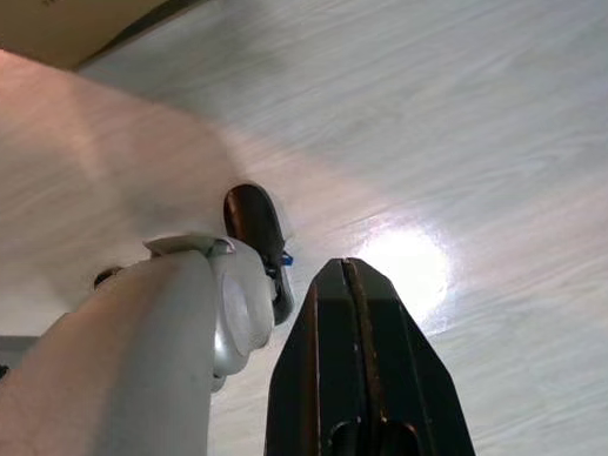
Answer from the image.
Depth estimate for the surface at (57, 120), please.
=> 0.62 m.
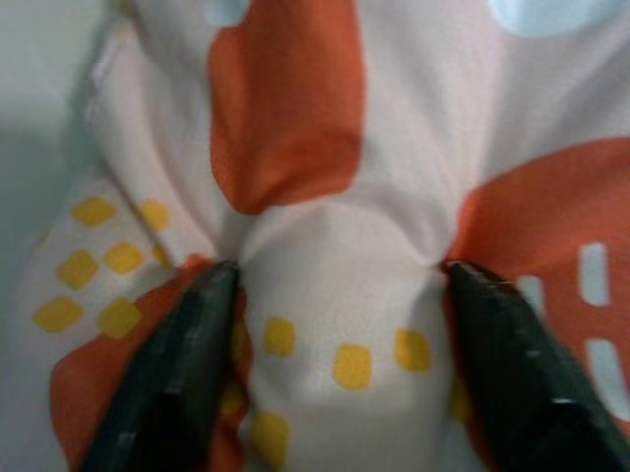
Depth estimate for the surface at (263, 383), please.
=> 0.08 m.
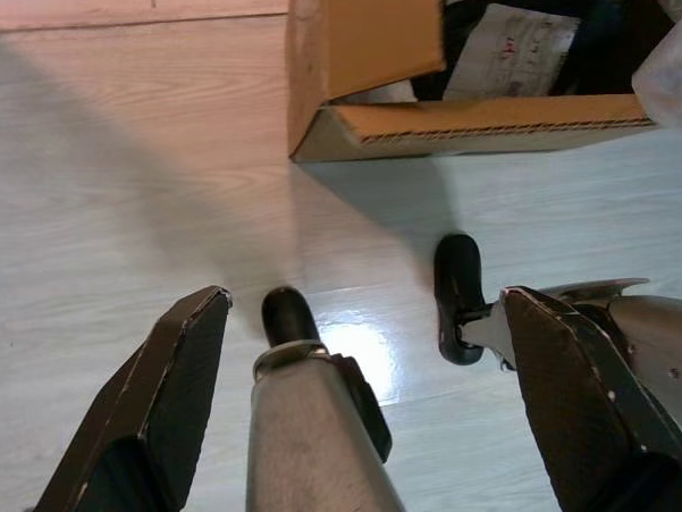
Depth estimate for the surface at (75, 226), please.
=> 0.60 m.
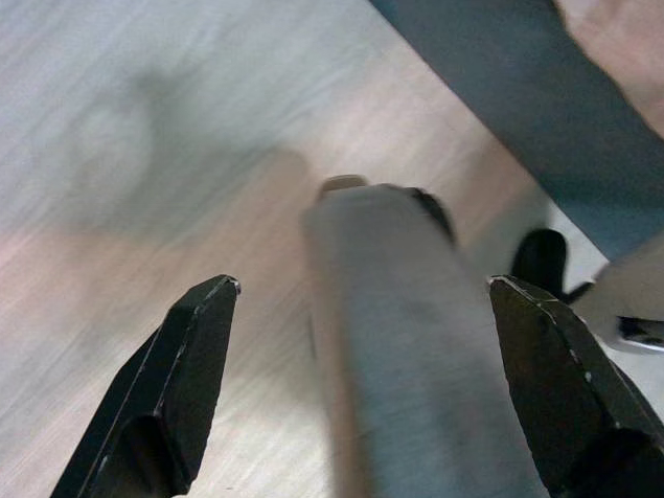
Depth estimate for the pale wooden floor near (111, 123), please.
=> 0.48 m.
